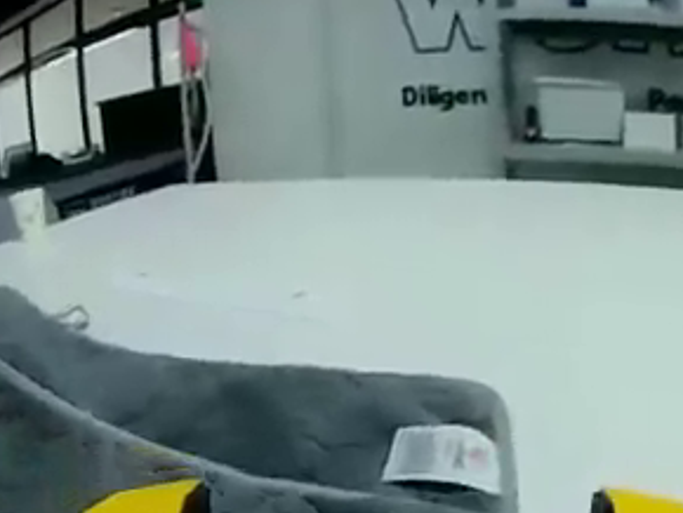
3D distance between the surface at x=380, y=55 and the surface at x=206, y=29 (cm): 106
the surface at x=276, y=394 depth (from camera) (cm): 27
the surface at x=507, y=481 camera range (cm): 19
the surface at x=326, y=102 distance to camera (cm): 262
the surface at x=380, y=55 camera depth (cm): 252
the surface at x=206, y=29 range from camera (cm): 267
